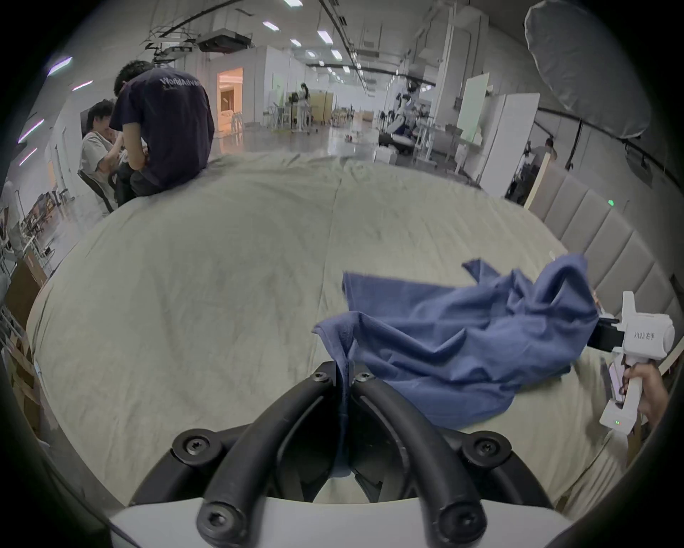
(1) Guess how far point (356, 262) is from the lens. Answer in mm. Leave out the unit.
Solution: 320
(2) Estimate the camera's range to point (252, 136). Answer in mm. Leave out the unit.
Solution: 3951
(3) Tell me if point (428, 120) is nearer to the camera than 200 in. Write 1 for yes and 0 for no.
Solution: 1
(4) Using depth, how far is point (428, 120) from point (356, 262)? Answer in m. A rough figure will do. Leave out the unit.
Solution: 4.50
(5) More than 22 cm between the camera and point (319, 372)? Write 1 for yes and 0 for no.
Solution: 0
